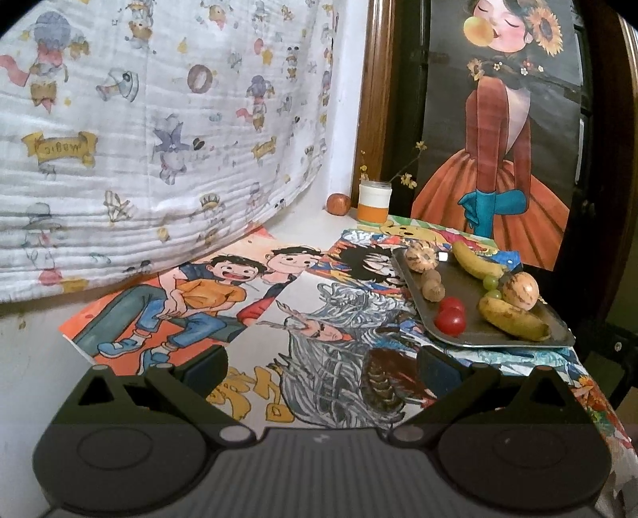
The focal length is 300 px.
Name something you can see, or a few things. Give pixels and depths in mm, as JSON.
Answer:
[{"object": "painted poster", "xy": [499, 140], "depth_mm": 789}, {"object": "printed quilt", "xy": [152, 120], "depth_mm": 218}, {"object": "dark metal tray", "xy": [471, 279], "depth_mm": 431}, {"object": "white-and-orange jar", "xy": [374, 202], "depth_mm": 707}, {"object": "apple", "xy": [338, 204], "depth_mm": 763}]

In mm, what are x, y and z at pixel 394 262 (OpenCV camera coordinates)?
(120, -19, 471)

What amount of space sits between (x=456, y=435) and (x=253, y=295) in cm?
28.0

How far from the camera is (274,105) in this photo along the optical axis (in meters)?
0.403

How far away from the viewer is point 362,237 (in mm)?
583

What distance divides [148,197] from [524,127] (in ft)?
3.531

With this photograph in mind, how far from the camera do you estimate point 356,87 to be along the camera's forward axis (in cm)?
70.9

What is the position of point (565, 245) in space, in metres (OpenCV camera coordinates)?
(0.897, -0.107, 0.803)

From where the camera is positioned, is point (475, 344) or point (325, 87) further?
point (325, 87)

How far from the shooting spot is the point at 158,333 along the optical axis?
22.2 cm

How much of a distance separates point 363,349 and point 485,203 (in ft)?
2.906

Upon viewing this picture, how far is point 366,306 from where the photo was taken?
32.0 centimetres

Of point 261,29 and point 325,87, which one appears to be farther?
point 325,87

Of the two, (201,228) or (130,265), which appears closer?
(130,265)

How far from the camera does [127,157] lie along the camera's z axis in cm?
20.8

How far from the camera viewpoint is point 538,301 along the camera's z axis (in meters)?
0.336

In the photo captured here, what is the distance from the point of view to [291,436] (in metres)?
0.058

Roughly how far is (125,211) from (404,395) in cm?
27.7
